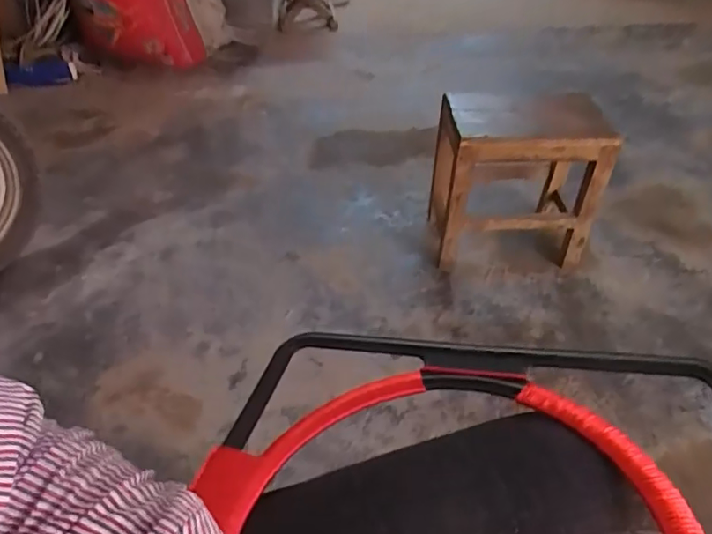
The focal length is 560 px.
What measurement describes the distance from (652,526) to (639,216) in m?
1.089

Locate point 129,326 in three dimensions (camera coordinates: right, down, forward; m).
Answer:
(-0.428, 0.112, 1.044)

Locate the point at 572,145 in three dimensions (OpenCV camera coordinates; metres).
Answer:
(0.353, -0.198, 0.920)

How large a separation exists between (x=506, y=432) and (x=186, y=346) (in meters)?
0.759

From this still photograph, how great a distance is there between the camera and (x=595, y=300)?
3.462 ft

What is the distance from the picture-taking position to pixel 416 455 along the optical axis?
37.0 centimetres

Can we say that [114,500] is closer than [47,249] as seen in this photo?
Yes

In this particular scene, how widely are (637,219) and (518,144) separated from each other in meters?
0.499

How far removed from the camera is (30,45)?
206.4cm

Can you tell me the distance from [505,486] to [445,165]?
84.2 cm

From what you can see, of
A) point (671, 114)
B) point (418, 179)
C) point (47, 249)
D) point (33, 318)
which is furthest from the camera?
point (671, 114)

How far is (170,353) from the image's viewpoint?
0.963m

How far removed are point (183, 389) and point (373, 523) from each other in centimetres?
65.7

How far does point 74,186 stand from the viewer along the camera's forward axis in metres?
1.373

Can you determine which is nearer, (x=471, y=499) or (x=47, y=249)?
(x=471, y=499)

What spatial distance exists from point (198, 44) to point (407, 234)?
4.672 feet

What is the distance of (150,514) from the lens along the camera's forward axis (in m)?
0.282

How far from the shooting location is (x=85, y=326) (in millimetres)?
944

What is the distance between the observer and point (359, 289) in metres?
1.092

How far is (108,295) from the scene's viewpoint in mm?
1138

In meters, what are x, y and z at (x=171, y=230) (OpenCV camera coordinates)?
(-0.408, -0.081, 1.223)

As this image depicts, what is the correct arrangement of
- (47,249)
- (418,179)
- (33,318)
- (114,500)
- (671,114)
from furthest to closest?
(671,114) → (418,179) → (47,249) → (33,318) → (114,500)

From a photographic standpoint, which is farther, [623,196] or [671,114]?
[671,114]
